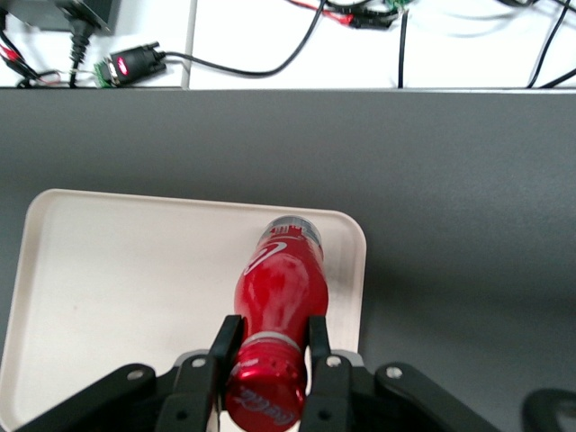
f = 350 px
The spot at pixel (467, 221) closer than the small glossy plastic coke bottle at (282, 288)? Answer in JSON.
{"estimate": false}
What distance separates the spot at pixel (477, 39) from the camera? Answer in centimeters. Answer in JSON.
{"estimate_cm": 36.6}
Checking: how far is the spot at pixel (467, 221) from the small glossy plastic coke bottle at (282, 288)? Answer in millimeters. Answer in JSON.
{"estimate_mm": 249}
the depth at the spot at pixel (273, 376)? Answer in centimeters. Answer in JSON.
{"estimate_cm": 11.2}
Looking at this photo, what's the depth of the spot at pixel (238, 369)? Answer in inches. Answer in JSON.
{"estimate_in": 4.6}
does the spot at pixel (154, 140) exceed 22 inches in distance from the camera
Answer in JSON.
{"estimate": false}
